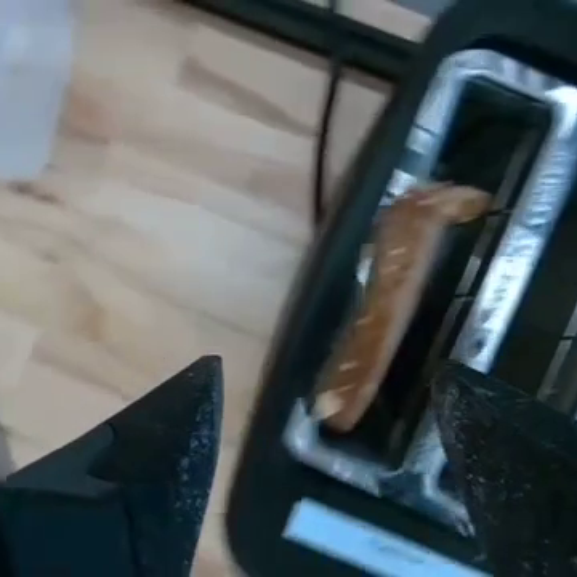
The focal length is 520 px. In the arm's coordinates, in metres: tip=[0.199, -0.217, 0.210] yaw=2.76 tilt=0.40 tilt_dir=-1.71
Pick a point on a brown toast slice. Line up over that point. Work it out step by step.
Brown toast slice: at (393, 308)
Where the gripper would land: (333, 352)
Offset right in the image: about 0.021 m
Offset up in the image: about 0.016 m
Image right, in the arm's axes = (cos(yaw), sin(yaw)) = (cos(2.76), sin(2.76)) = (-0.928, 0.372)
Image up, in the arm's axes = (-sin(yaw), cos(yaw)) = (-0.372, -0.928)
Move = offset right * image right + offset up * image up = 0.021 * (-0.928, 0.372) + 0.016 * (-0.372, -0.928) = (-0.025, -0.007) m
Target = tip + move = (0.199, -0.217) + (-0.025, -0.007) = (0.174, -0.224) m
Length of the move = sqrt((-0.025)^2 + (-0.007)^2) = 0.026 m
Lined up already (within 0.02 m)? 0.026 >= 0.02, so no
